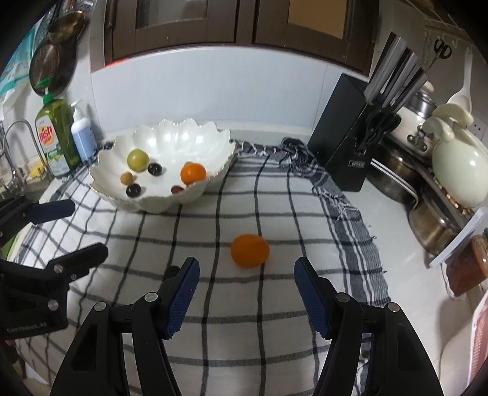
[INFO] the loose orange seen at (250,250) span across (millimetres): 47
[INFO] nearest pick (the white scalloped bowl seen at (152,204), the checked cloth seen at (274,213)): white scalloped bowl
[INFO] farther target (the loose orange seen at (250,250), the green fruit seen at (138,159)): green fruit
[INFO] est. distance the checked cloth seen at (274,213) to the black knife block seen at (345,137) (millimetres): 191
